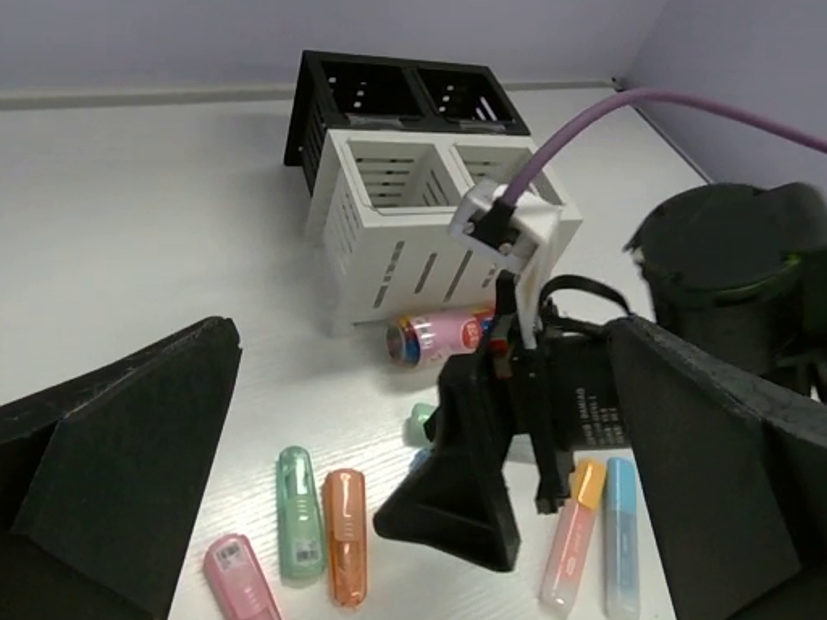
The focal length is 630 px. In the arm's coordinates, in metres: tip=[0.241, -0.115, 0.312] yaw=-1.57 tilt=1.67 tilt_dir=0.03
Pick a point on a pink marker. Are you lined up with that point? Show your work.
Pink marker: pixel (236, 577)
Spot straight below the gripper: below the image
Offset right in the image ≈ -0.030 m
Offset up in the image ≈ 0.035 m
Image right, in the arm's axes = (cos(yaw), sin(yaw)) = (cos(-1.57), sin(-1.57)) = (0.001, -1.000)
Image up, in the arm's axes = (-sin(yaw), cos(yaw)) = (1.000, 0.001)
Move = offset right × image right + offset up × image up = -0.030 × (0.001, -1.000) + 0.035 × (1.000, 0.001) = (0.035, 0.030) m
New position = tip + move = (0.241, -0.115) + (0.035, 0.030) = (0.276, -0.085) m
Length of the move = √(0.035² + 0.030²) = 0.046 m
Lined up (within 0.02 m)? 0.046 ≥ 0.02, so no
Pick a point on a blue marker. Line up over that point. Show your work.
Blue marker: pixel (621, 512)
Spot straight below the gripper: below the image
Offset right in the image ≈ 0.237 m
Offset up in the image ≈ 0.106 m
Image right, in the arm's axes = (cos(yaw), sin(yaw)) = (cos(-1.57), sin(-1.57)) = (0.001, -1.000)
Image up, in the arm's axes = (-sin(yaw), cos(yaw)) = (1.000, 0.001)
Move = offset right × image right + offset up × image up = 0.237 × (0.001, -1.000) + 0.106 × (1.000, 0.001) = (0.106, -0.237) m
New position = tip + move = (0.241, -0.115) + (0.106, -0.237) = (0.347, -0.352) m
Length of the move = √(0.106² + (-0.237)²) = 0.260 m
Already lined up (within 0.02 m)? 0.260 ≥ 0.02, so no
